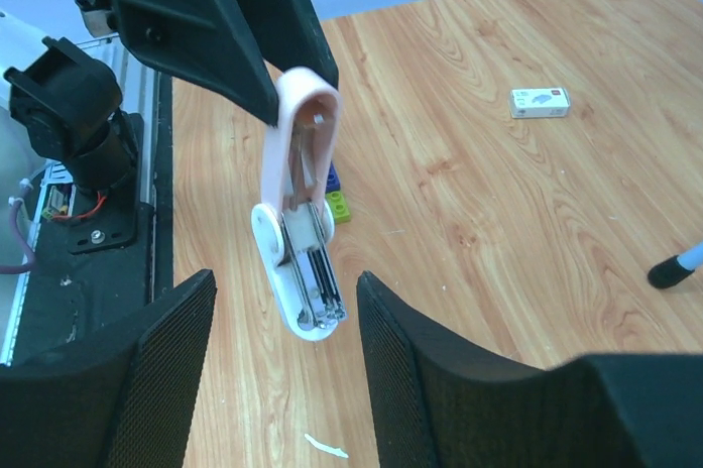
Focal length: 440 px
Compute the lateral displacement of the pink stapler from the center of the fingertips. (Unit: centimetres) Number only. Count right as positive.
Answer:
0.2
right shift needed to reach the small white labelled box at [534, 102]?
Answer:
Yes.
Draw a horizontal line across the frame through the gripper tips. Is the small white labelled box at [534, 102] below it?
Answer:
No.
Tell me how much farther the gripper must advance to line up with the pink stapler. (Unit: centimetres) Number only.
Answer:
3.5
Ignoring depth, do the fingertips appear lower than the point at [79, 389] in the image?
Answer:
No.
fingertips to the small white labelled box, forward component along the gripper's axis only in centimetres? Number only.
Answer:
32.3
